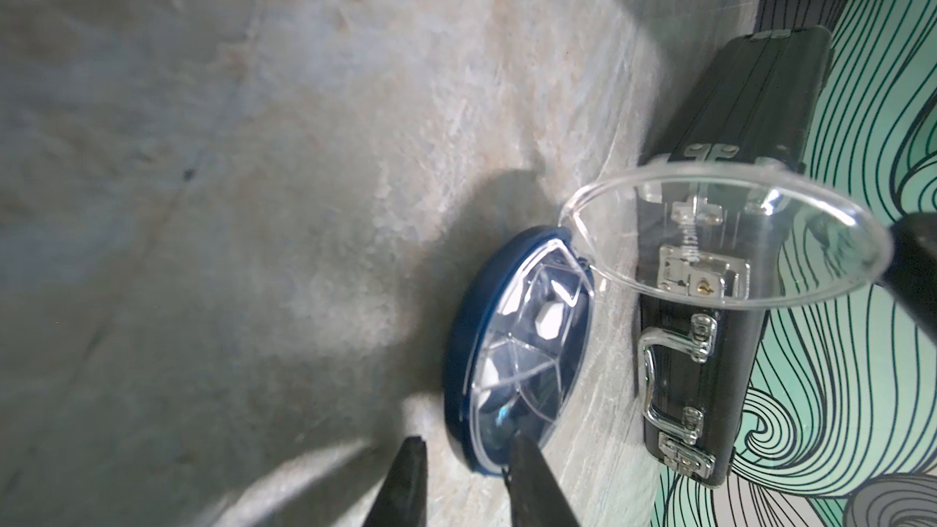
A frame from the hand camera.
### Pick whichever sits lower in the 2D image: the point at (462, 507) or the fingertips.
the point at (462, 507)

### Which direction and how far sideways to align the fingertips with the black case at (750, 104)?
16.1 centimetres right

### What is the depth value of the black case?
20.6 centimetres

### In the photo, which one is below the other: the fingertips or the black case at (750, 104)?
the fingertips

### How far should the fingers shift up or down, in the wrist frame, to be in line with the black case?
6.0 centimetres up

